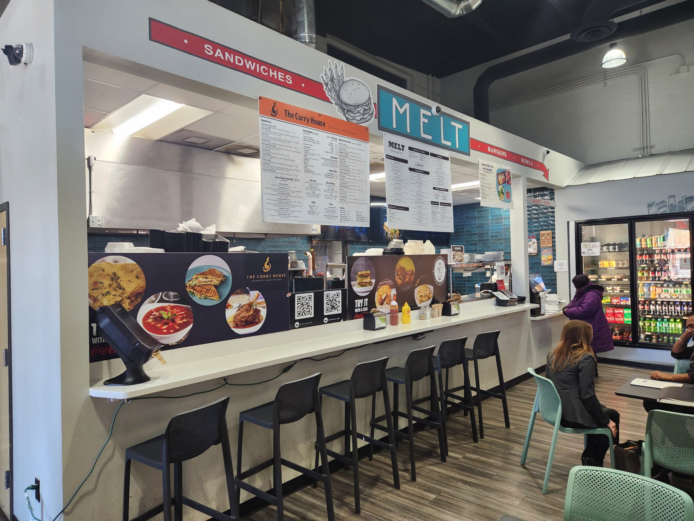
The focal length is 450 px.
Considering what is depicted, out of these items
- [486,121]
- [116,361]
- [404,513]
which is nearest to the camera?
[116,361]

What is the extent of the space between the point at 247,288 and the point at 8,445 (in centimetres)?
173

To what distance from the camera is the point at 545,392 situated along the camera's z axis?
312 centimetres

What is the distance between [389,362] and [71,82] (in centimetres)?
295

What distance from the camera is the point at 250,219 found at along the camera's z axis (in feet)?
17.8

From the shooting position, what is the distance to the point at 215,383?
2658 millimetres

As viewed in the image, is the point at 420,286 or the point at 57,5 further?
the point at 420,286

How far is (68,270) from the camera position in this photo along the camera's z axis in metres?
2.10

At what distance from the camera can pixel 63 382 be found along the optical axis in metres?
2.06

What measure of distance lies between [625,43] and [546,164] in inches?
92.7

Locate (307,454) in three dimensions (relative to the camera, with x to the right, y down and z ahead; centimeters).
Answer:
(-28, 138, 320)

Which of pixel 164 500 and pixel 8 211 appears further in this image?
pixel 8 211

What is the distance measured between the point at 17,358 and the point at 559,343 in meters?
3.36

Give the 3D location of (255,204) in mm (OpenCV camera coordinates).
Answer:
(-1111, -678, 5473)

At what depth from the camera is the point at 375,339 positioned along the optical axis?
3.27m

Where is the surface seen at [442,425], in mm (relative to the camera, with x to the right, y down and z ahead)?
(748, 1297, 3529)

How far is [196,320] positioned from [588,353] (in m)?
2.51

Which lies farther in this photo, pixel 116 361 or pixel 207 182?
pixel 207 182

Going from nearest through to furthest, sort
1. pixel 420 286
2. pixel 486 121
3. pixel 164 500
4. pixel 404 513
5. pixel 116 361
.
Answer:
pixel 164 500, pixel 116 361, pixel 404 513, pixel 420 286, pixel 486 121

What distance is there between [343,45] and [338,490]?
6.03 m

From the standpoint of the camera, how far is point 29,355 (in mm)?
2408

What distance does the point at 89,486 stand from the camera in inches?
84.6

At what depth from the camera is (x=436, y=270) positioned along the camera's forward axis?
4.55 meters
